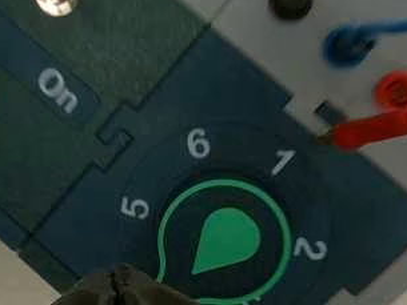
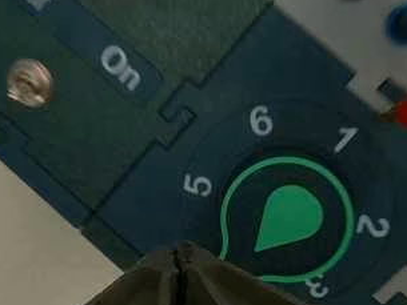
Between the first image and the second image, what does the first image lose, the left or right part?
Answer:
left
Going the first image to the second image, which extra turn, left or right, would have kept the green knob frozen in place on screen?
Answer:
right
